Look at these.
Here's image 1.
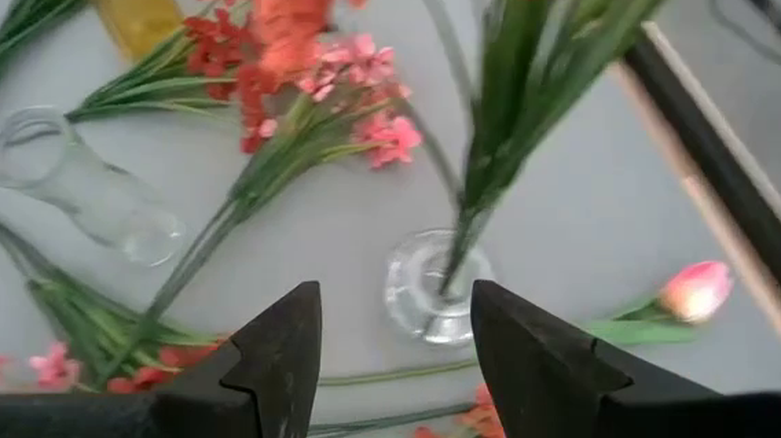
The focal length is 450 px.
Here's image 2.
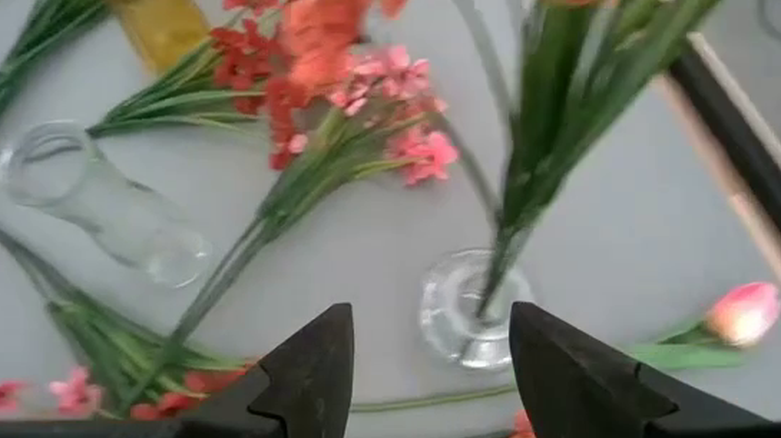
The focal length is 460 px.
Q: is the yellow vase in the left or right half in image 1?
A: left
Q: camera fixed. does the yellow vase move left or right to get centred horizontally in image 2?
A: right
